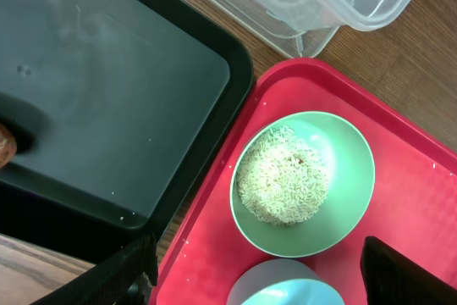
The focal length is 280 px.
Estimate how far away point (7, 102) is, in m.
0.19
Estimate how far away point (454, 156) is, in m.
0.28
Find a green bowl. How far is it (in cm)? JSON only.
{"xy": [297, 241], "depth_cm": 24.1}
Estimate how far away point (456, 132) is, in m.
0.29
